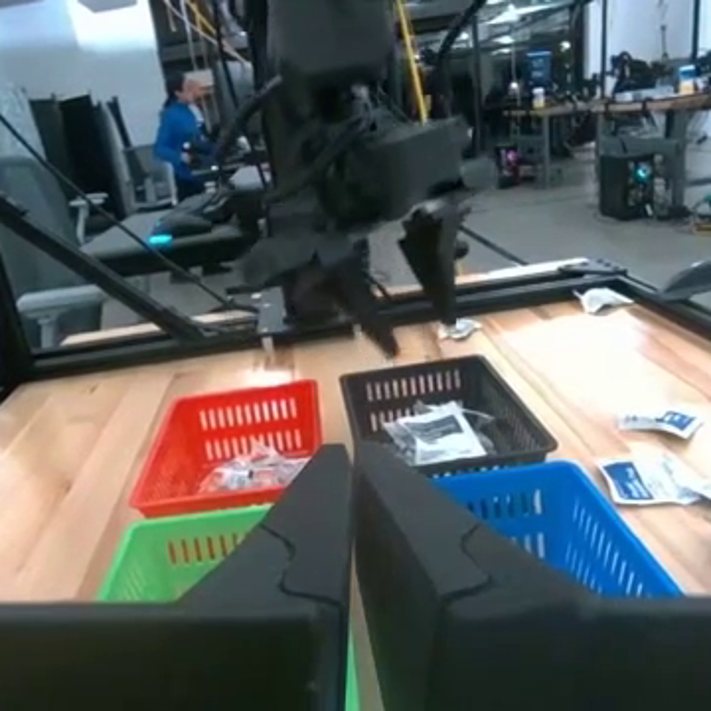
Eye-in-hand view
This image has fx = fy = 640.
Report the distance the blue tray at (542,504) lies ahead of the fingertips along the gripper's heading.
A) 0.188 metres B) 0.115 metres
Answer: A)
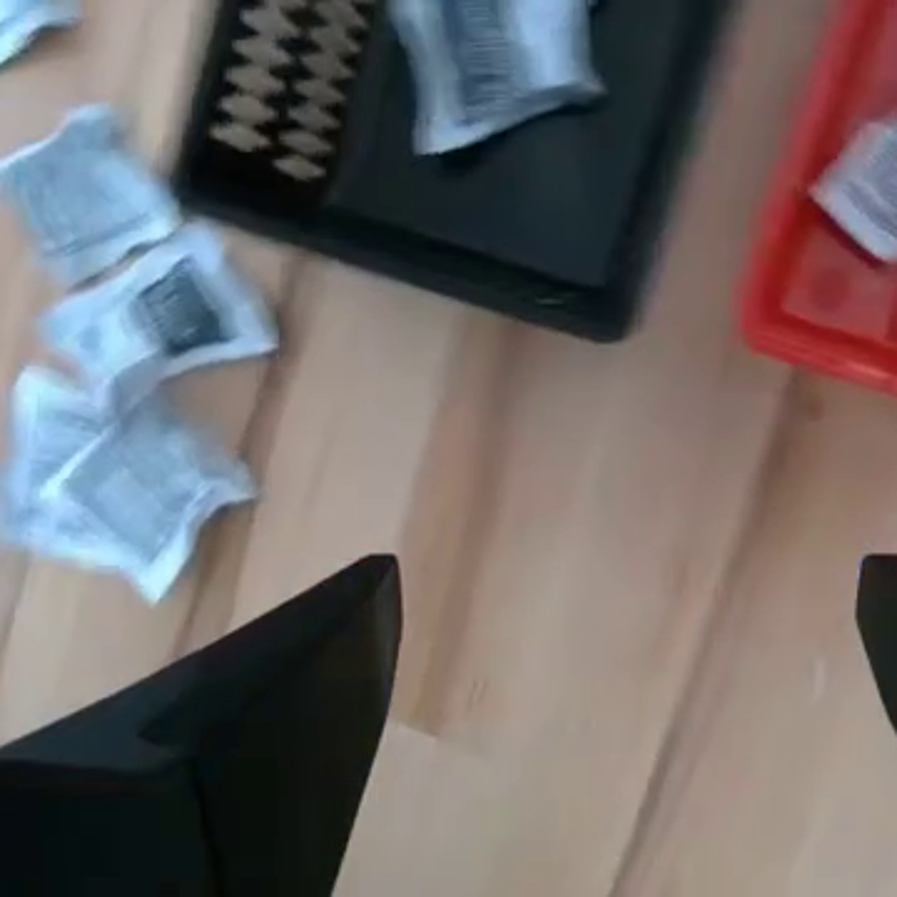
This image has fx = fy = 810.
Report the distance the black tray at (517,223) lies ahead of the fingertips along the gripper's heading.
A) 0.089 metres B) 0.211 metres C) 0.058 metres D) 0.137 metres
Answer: D)
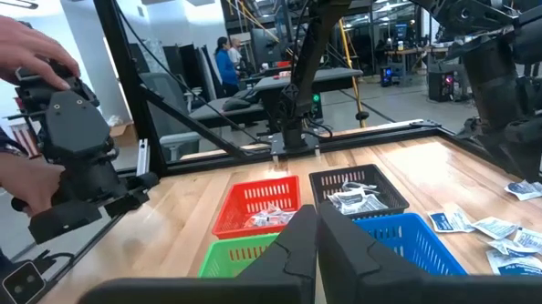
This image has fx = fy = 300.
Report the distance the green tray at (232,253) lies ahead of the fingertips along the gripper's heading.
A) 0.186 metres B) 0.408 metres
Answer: A)
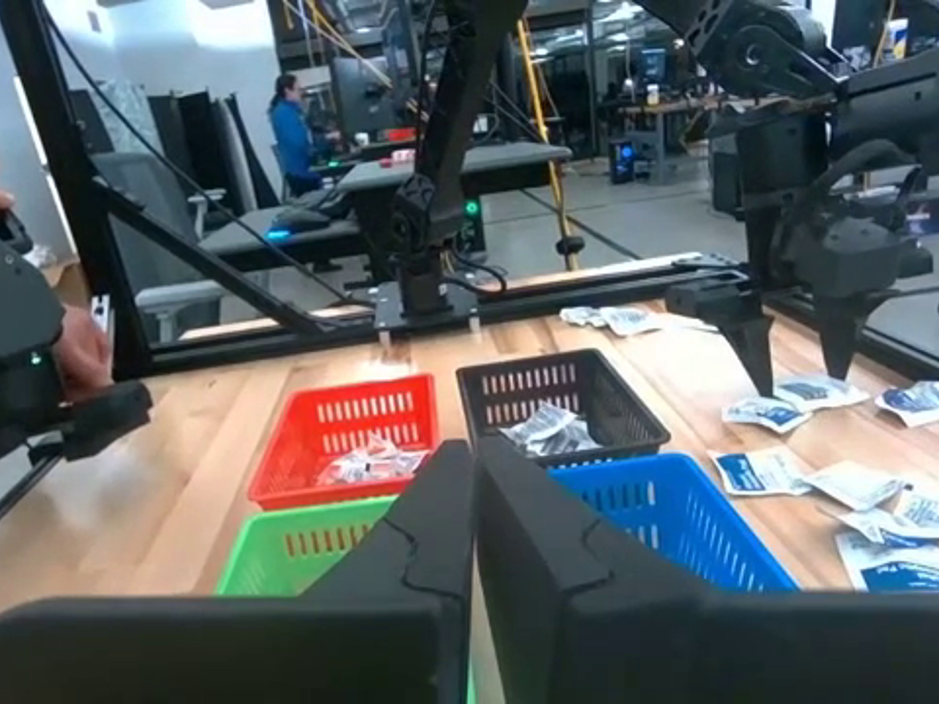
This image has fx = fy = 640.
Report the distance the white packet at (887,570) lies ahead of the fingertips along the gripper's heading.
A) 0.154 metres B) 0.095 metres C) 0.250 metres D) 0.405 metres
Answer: A)
